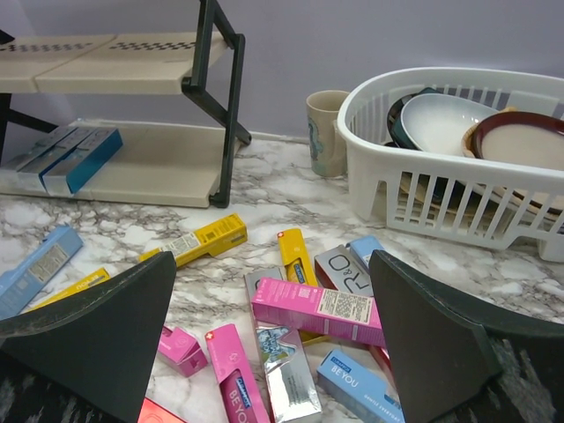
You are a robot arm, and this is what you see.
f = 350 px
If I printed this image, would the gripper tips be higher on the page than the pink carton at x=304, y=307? Yes.
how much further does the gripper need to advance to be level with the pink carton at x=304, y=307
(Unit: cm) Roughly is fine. 8 centimetres.
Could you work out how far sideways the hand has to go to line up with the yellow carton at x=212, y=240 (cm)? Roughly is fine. 10 centimetres left.
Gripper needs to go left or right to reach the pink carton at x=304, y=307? Right.
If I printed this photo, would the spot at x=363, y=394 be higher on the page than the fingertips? No.
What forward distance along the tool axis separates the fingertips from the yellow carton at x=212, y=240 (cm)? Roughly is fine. 22 centimetres.
